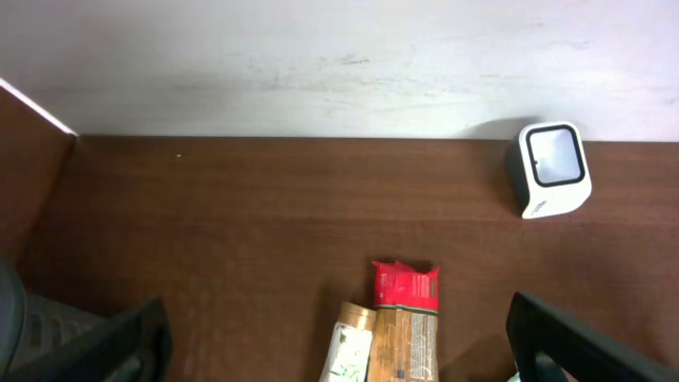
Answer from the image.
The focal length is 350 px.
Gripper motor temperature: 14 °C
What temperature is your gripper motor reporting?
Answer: My gripper motor is reporting 14 °C.
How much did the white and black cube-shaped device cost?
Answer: I can't tell what the device cost from a photo.
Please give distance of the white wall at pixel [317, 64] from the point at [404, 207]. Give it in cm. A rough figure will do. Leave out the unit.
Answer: 25
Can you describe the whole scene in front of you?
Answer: I'm looking at a dark brown wooden surface that meets a pale, slightly scuffed wall. A white device with a black-framed window stands near the wall on the right, and a red and brown packet lies next to a container with a gold-coloured cap at the bottom. Dark gripper fingers show at the lower left and lower right.
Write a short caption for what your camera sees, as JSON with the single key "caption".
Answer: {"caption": "A few small items on a dark brown wooden surface beside a pale wall"}
